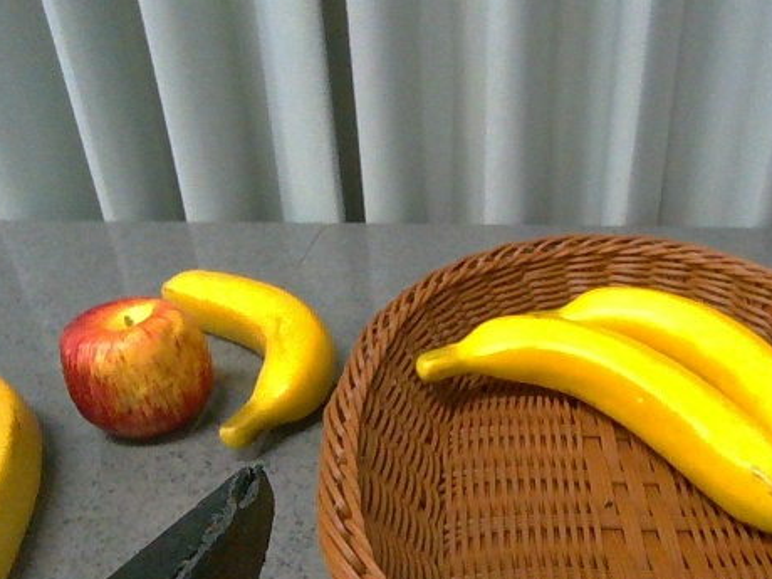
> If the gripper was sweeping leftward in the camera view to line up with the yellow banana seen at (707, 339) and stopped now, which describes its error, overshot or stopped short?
overshot
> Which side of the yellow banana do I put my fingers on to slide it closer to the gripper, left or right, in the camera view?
right
